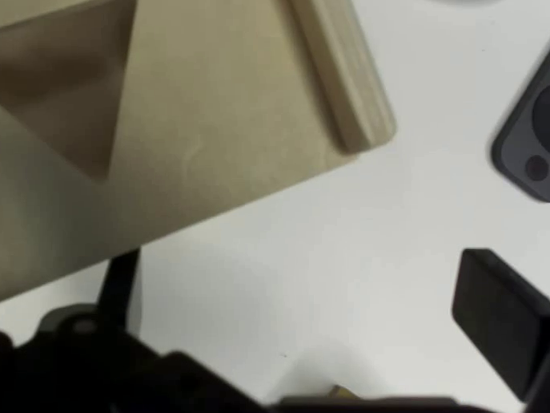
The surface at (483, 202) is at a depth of 31 centimetres.
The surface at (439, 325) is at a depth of 31 centimetres.
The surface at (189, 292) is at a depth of 27 centimetres.
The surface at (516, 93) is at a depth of 32 centimetres.
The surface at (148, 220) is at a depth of 14 centimetres.
